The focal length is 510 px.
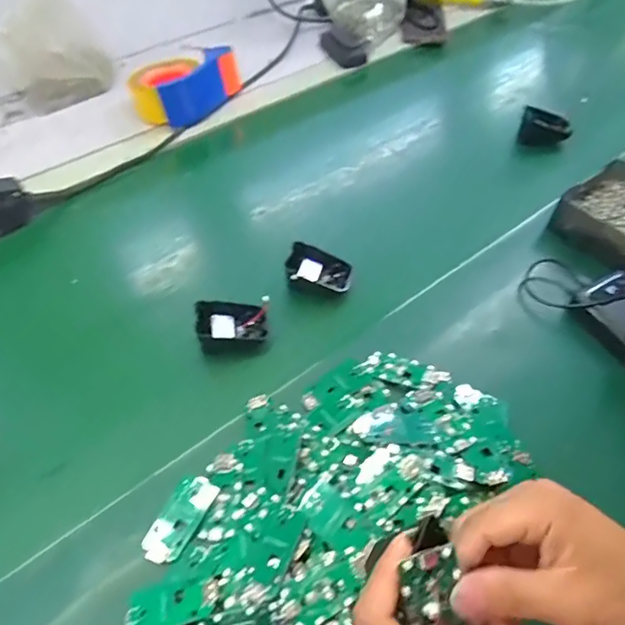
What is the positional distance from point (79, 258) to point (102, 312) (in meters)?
0.12

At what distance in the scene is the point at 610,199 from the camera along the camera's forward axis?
0.59 metres

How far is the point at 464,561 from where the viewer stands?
267 millimetres

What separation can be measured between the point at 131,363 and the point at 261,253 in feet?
1.34

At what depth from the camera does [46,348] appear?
0.99m

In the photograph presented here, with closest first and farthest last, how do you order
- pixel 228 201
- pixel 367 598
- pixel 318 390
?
pixel 367 598
pixel 318 390
pixel 228 201

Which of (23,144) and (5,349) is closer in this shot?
(23,144)

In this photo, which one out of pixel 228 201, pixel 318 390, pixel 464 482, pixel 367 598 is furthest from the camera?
pixel 228 201

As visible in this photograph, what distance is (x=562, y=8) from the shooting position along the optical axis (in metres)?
1.02

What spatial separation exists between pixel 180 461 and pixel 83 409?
71.9cm

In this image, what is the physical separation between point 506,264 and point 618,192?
0.527ft

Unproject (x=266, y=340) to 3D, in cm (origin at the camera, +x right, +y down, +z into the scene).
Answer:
(-4.4, 2.7, 49.2)

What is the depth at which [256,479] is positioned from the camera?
40.7 centimetres

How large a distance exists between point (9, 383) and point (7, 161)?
457 mm

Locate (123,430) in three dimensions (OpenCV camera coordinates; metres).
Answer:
(-0.396, 0.247, 1.075)

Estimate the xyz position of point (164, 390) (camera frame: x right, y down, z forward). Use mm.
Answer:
(-314, 166, 1091)

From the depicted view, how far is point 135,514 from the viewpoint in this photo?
1.331 feet

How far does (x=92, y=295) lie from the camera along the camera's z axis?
0.99 m

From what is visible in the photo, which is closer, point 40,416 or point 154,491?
point 154,491

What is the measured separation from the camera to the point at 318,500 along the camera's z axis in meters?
0.37

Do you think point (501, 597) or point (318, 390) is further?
point (318, 390)

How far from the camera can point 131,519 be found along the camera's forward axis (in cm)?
40.2

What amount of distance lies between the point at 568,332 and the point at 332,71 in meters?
0.62
